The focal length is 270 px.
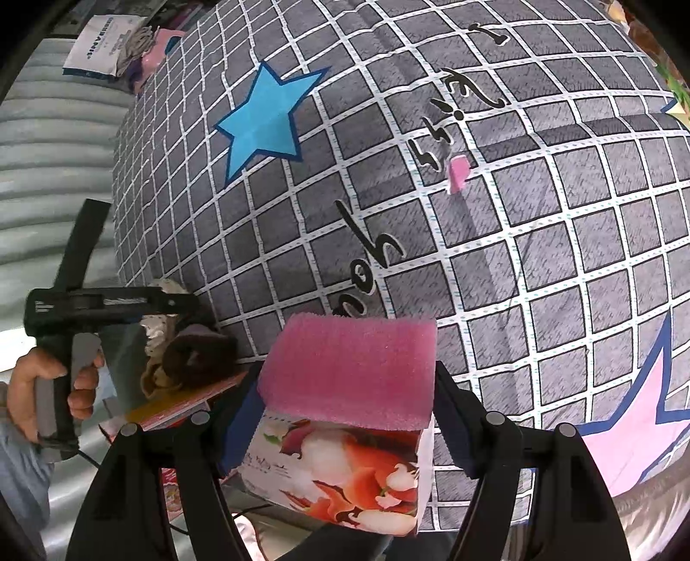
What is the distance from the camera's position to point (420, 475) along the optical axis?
11.6 centimetres

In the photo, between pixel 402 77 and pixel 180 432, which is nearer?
pixel 180 432

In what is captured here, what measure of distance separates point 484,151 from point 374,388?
14.2 cm

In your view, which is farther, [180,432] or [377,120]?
[377,120]

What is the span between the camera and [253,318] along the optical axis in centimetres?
22.0

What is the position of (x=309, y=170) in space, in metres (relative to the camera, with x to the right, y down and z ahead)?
(-0.028, -0.090, 0.177)

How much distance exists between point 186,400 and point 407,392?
17.9cm

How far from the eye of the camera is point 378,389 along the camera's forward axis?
90 mm

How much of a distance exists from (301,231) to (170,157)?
0.797 feet

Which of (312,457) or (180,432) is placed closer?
(180,432)

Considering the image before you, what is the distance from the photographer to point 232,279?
224 millimetres

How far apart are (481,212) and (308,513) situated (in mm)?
234

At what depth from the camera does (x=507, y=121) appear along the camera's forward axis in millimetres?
115

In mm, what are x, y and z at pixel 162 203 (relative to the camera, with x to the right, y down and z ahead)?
(-240, -118, 266)

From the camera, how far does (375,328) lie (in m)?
0.110

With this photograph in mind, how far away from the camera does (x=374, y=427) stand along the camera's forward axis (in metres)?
0.092

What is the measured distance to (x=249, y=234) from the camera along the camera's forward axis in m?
0.208

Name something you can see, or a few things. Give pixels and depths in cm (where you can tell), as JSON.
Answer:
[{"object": "pink star", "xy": [625, 436]}, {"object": "blue star", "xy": [263, 121], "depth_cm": 18.7}, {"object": "pink sponge", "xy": [352, 367], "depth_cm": 9.8}, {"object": "grey checked bedspread", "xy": [518, 259], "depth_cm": 13.1}, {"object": "floral box", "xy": [341, 475], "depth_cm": 12.4}]
